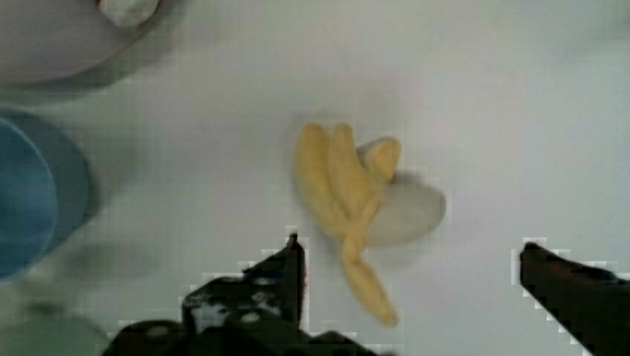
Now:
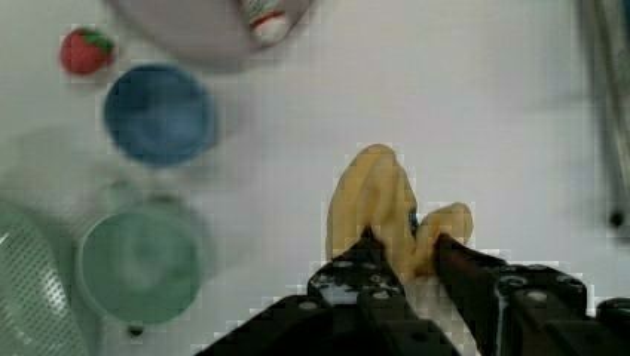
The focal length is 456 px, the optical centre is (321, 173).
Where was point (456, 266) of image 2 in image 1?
on the gripper
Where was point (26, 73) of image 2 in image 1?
out of view
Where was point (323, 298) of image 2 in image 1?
on the gripper
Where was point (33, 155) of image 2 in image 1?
out of view
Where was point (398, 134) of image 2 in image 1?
[487, 45]
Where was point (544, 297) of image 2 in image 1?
on the gripper
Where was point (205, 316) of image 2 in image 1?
out of view
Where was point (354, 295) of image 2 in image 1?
on the gripper
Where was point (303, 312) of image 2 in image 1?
on the gripper
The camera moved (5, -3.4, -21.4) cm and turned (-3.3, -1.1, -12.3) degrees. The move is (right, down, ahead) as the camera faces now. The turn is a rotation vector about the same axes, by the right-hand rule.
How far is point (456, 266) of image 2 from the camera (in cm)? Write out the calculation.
Same point in image 1: it moves with the camera, so can't triangulate
Estimated depth ≈ 14.8 cm
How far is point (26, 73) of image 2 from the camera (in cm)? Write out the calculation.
Same point in image 1: out of view, so can't triangulate
Estimated depth ≈ 53.6 cm
